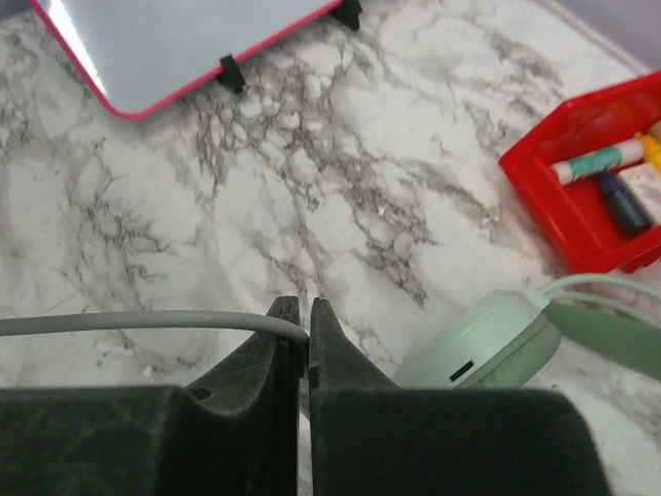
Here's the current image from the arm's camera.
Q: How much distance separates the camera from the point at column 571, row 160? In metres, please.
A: 0.376 metres
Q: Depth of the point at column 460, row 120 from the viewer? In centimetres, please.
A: 42.8 centimetres
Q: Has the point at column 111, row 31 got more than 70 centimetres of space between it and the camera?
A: No
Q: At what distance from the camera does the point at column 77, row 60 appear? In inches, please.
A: 15.2 inches
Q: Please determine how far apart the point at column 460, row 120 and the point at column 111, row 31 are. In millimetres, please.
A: 327 millimetres
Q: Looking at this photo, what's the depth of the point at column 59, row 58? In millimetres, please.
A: 490 millimetres
